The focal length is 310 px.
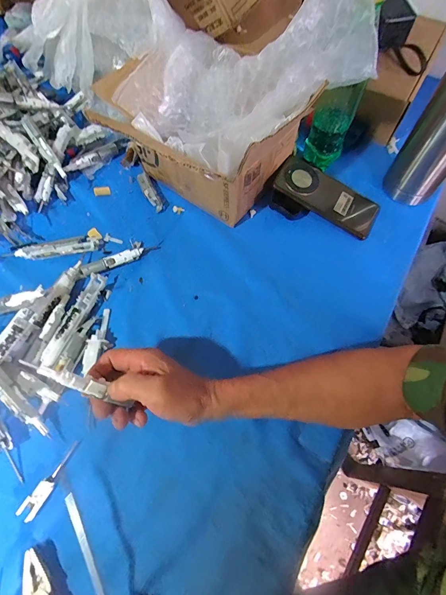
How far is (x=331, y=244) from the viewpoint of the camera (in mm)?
485

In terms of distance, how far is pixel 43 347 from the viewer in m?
0.402

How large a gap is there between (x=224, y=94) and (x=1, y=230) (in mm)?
393

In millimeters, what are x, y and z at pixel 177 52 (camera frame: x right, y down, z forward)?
(-69, -367, 469)

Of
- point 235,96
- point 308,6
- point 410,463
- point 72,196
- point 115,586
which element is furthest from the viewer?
point 410,463

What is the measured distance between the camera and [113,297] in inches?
17.68

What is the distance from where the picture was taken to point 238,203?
0.454 meters

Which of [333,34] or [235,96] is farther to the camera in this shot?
[235,96]

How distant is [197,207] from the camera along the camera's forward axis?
1.655ft

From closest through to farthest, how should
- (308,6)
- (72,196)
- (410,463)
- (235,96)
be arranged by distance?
(308,6), (235,96), (72,196), (410,463)

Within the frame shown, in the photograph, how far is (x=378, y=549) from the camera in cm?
82.1

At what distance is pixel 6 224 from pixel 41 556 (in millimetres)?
438

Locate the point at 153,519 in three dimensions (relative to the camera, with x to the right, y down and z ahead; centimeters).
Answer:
(-7.5, 23.8, 33.6)

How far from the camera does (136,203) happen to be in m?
0.519

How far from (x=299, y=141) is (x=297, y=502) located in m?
0.533

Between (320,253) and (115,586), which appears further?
(320,253)

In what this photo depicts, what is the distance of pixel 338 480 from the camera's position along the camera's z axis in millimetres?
894

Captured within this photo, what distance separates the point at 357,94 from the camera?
0.439m

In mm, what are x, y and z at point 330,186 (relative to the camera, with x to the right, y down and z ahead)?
(169, -174, 489)

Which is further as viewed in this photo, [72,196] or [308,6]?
[72,196]

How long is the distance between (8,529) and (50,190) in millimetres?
459

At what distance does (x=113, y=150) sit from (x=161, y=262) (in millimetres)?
244

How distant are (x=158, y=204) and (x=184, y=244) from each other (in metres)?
0.087
